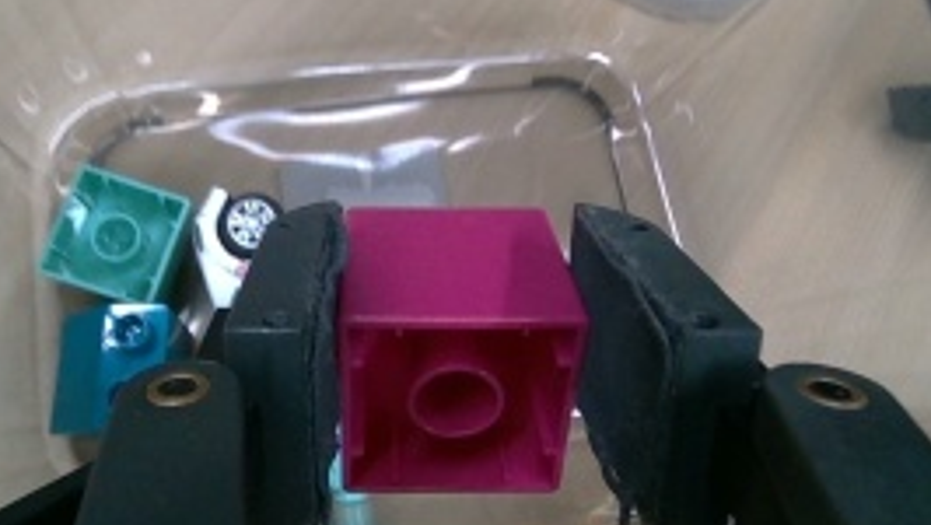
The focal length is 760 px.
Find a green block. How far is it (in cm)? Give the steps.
Location: (117, 243)
Edges: (58, 217), (181, 258)
Apparent span = sqrt((181 - 58)^2 + (258 - 217)^2) = 130 px
True span: about 3.5 cm
Distance = focal length * true span / apparent span = 760 * 3.5 / 130 = 20.5 cm
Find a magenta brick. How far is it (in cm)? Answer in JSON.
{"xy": [470, 411], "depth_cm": 9.3}
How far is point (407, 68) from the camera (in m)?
0.26
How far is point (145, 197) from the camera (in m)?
0.21
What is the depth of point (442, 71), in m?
0.26
